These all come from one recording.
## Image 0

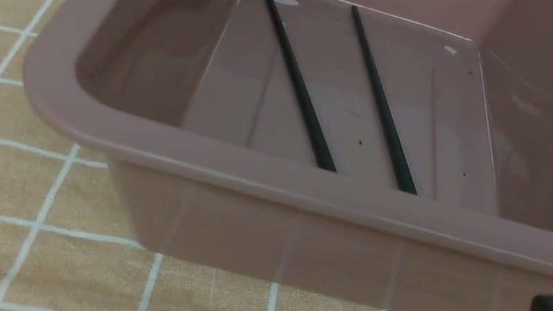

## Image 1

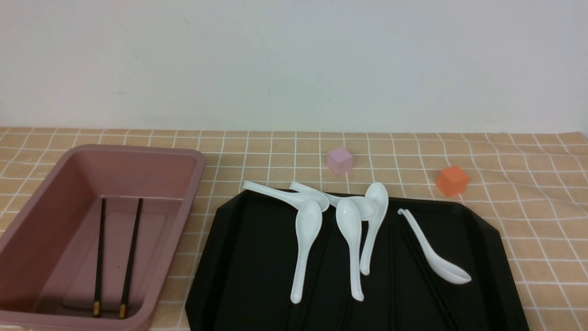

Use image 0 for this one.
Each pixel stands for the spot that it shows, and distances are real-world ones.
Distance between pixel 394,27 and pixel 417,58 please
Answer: 34 mm
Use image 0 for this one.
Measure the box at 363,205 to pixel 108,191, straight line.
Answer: 137 mm
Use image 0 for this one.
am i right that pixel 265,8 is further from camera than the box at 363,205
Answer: yes
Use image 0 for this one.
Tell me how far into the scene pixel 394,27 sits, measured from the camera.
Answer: 432 mm
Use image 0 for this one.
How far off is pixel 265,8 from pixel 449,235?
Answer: 264 mm
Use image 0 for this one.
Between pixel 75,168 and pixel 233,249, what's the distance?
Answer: 87 mm
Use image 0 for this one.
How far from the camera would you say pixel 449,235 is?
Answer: 180 mm
